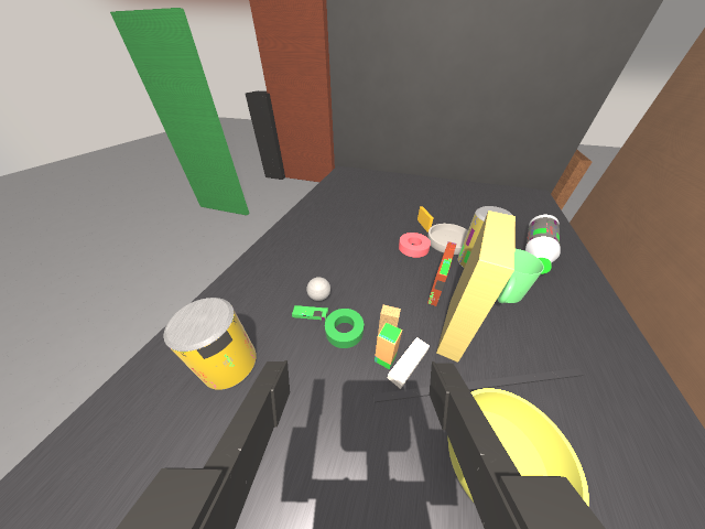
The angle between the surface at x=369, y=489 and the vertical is 90°.
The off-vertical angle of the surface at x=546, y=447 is 16°.
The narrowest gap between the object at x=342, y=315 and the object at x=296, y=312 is 6 millimeters.
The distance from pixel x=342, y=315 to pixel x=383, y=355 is 97 millimeters.
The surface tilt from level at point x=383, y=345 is 89°.
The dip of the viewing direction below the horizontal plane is 41°.
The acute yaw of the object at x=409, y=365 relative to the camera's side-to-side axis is 48°.
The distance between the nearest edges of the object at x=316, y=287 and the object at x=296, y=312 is 13 millimeters.
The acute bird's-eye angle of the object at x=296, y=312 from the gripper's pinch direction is 5°.
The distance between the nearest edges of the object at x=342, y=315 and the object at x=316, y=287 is 36 millimeters.
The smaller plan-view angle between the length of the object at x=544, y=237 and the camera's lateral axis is 58°.
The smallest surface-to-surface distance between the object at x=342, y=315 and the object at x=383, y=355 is 35 millimeters.
